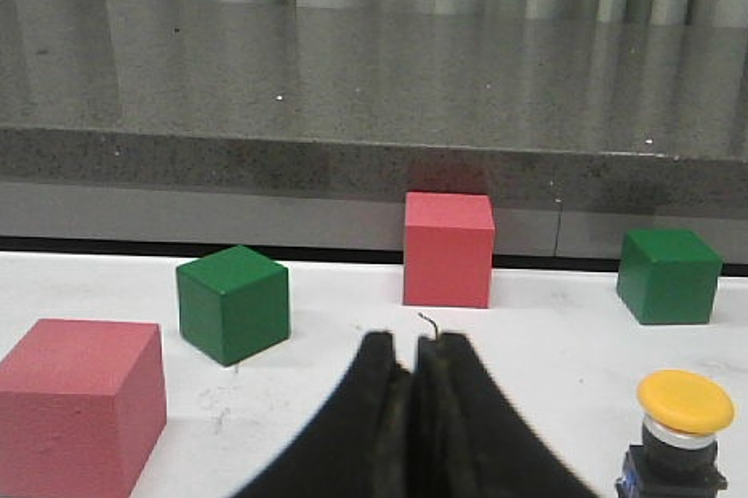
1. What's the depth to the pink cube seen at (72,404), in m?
Around 0.335m.
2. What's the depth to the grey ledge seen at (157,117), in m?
Around 0.591m.
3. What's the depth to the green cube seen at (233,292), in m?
Around 0.446m.
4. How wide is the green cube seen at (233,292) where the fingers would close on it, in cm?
6.4cm
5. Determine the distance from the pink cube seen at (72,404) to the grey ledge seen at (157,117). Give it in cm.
Somewhere around 30.1cm.
